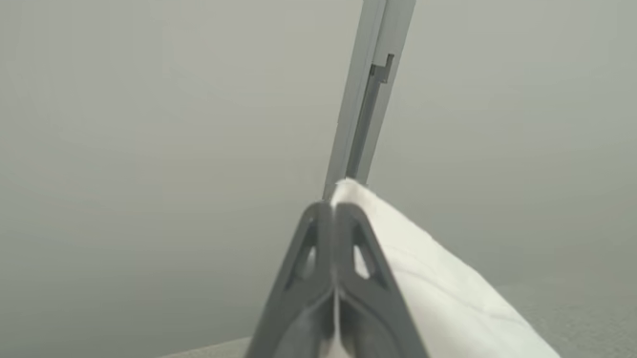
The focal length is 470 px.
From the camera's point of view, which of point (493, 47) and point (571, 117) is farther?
point (571, 117)

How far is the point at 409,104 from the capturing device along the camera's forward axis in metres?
0.597

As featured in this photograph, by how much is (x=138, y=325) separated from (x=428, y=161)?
0.433 metres

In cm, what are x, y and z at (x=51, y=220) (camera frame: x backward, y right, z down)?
(-47.6, -26.6, 4.1)

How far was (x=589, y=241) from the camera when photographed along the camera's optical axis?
3.049 feet

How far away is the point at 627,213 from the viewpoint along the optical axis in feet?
3.073

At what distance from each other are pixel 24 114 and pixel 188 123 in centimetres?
14.3

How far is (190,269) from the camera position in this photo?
0.570 meters

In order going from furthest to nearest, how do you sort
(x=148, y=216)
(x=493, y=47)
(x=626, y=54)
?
1. (x=626, y=54)
2. (x=493, y=47)
3. (x=148, y=216)

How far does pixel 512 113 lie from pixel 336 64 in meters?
0.308

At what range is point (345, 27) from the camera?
0.505 meters

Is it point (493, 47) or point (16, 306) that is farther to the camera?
point (493, 47)

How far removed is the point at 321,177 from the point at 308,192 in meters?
0.025

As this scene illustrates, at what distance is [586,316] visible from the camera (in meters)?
0.384

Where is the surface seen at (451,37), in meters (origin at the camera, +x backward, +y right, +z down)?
(-0.573, 0.167, -0.178)

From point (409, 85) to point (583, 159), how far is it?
420mm

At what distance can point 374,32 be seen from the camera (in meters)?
0.527

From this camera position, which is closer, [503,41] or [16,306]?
[16,306]

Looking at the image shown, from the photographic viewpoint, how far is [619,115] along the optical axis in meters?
0.773

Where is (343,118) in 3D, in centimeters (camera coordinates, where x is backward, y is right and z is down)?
(-56.2, 3.1, -7.4)

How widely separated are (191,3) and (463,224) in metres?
0.530

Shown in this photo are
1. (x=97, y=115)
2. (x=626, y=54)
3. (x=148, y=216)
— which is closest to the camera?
(x=97, y=115)

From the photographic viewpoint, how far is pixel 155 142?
0.481 metres
